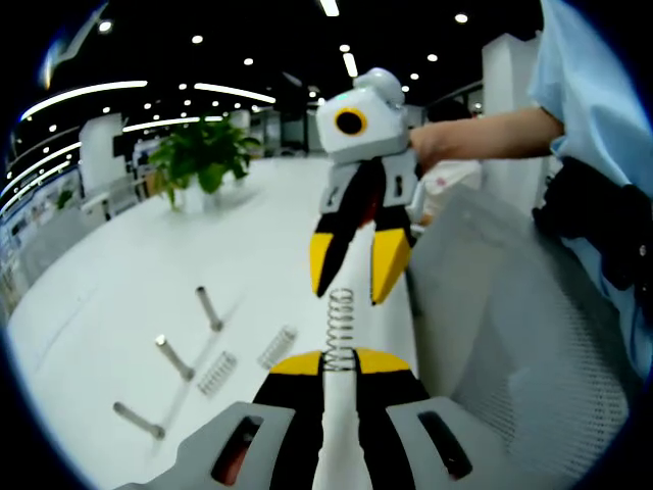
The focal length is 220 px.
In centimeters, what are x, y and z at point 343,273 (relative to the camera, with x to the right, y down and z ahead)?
(1.5, 3.4, 32.0)

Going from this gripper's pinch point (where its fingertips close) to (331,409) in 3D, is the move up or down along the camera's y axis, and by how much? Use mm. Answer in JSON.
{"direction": "down", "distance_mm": 75}

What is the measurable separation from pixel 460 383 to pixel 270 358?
18.4 centimetres

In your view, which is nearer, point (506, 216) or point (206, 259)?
point (506, 216)

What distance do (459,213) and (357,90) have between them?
21.4 centimetres

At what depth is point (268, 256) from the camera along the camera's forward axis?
0.356 metres

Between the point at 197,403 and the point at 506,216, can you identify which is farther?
the point at 506,216

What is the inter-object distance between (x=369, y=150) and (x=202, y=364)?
0.266 m

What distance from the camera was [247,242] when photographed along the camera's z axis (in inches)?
15.71

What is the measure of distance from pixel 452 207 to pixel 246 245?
36.3cm

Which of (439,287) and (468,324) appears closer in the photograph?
(468,324)

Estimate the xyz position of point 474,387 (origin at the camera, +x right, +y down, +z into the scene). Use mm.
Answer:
(124, 120, 131)

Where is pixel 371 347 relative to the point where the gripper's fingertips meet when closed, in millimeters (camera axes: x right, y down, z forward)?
(36, 42, 90)

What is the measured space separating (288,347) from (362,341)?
0.256ft

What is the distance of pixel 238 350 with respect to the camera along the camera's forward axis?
0.194 metres

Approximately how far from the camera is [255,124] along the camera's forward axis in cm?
467.4

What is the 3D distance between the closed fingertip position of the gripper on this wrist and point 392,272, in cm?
5.9

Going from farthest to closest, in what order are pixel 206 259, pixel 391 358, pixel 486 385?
1. pixel 206 259
2. pixel 486 385
3. pixel 391 358

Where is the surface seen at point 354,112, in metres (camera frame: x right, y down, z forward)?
(0.017, -0.112, 0.151)

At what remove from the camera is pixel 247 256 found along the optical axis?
0.355 metres

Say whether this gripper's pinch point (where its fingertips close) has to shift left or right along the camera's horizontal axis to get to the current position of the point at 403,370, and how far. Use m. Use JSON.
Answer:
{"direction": "right", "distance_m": 0.025}

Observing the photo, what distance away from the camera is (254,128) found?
15.471ft

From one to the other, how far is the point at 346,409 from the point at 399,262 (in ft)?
0.428

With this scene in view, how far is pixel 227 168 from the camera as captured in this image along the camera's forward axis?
1.812 ft

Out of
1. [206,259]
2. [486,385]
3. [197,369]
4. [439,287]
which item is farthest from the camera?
[206,259]

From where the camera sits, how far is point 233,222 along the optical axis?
493mm

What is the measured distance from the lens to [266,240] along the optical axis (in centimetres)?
40.9
